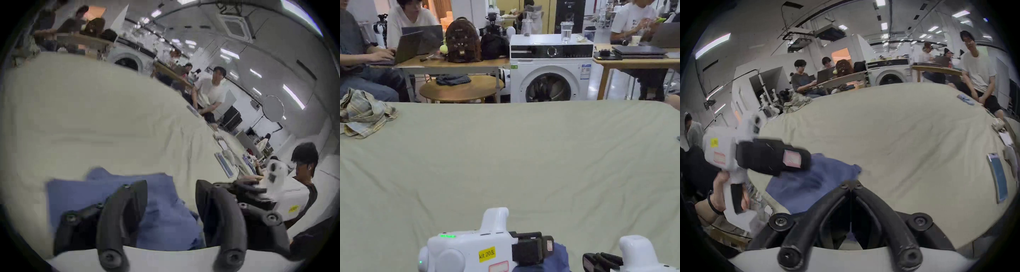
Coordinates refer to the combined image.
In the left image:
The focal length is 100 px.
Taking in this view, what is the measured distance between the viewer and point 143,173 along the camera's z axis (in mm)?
194

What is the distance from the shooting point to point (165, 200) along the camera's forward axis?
170 millimetres

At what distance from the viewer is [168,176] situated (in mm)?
223

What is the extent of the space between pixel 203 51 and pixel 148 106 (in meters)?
7.124

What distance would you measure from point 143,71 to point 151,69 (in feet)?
0.422

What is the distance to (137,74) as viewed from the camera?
762mm

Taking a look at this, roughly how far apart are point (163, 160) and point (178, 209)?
0.125m

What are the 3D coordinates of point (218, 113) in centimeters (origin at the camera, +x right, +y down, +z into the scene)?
(244.5, -115.7, 467.6)

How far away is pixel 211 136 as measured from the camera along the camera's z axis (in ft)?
2.266

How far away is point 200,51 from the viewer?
4815mm

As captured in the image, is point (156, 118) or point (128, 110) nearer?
point (128, 110)

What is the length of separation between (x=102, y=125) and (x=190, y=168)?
0.885 feet

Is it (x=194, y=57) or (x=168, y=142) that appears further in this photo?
(x=194, y=57)

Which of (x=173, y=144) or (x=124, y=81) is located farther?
(x=124, y=81)

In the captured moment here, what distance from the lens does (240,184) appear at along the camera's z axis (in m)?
0.138

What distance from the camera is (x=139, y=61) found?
1018 mm

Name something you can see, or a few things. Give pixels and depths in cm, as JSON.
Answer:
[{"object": "blue shirt", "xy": [103, 188], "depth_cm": 11.8}]

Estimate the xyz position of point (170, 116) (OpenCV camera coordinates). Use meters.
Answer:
(-0.002, -0.096, 0.476)
